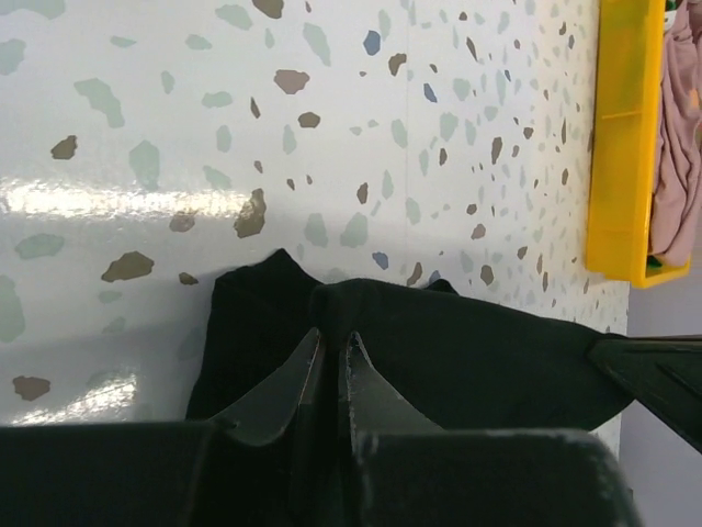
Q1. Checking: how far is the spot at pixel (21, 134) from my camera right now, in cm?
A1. 14.2

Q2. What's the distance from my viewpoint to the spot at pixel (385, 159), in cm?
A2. 26.1

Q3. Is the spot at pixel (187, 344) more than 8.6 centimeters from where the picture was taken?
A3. yes

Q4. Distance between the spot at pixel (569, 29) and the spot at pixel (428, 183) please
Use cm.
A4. 28.0

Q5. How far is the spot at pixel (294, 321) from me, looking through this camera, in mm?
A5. 209

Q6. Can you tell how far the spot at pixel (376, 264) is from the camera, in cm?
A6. 26.2

